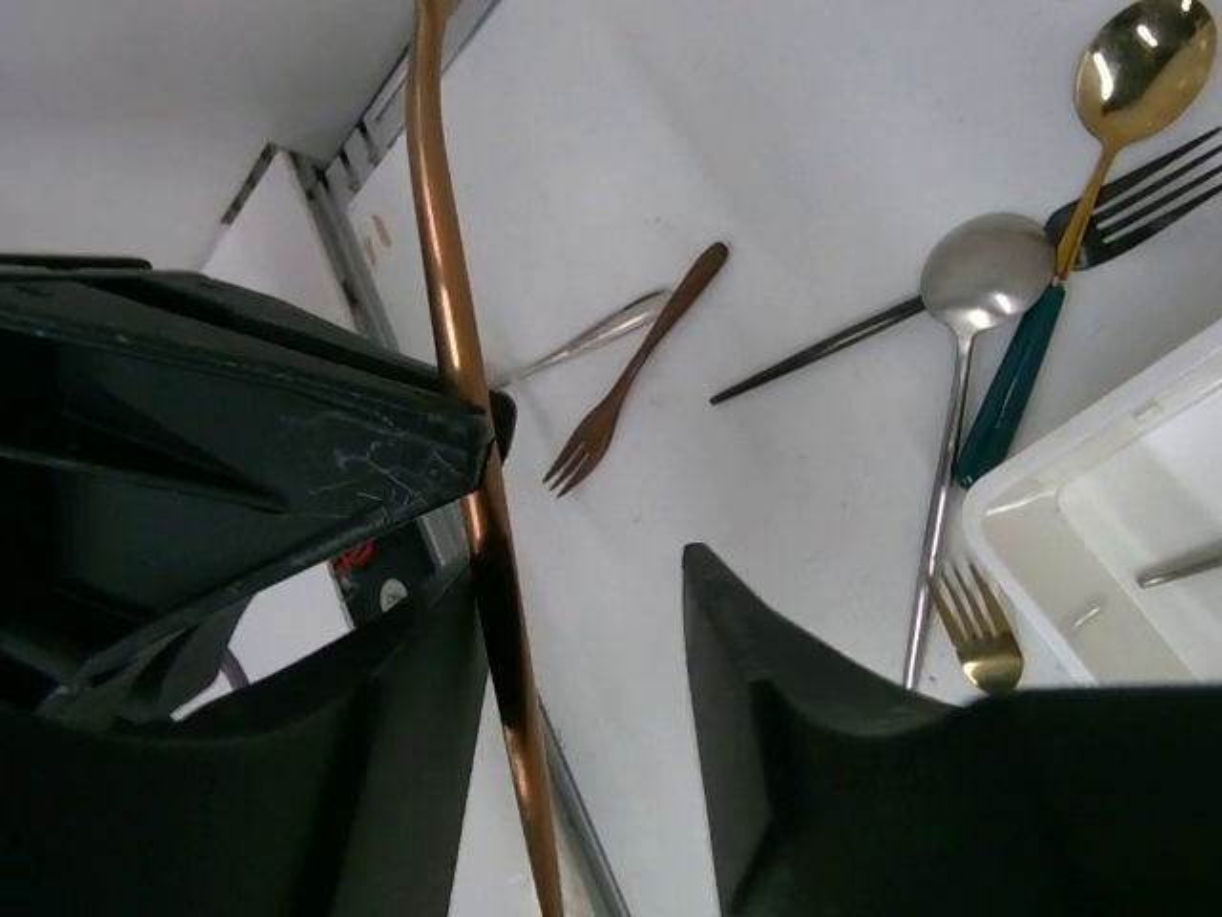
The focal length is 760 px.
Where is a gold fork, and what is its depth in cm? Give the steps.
Position in the image: (974, 619)
Opposite edges: (951, 638), (1004, 615)
Apparent size = sqrt((1004 - 951)**2 + (638 - 615)**2) = 58 px
Actual size ~ 2.2 cm
Distance from the camera = focal length * actual size / apparent size = 760 * 2.2 / 58 = 28.8 cm
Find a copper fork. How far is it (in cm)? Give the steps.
Position in the image: (587, 444)
Opposite edges: (556, 492), (722, 242)
Apparent size = sqrt((722 - 556)**2 + (492 - 242)**2) = 300 px
Actual size ~ 16.7 cm
Distance from the camera = focal length * actual size / apparent size = 760 * 16.7 / 300 = 42.3 cm
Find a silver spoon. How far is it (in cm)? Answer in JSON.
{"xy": [990, 268], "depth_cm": 29.3}
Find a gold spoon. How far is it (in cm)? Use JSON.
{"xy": [1142, 71], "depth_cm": 26.0}
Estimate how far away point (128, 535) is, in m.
0.131
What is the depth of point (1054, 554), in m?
0.267
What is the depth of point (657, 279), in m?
0.401
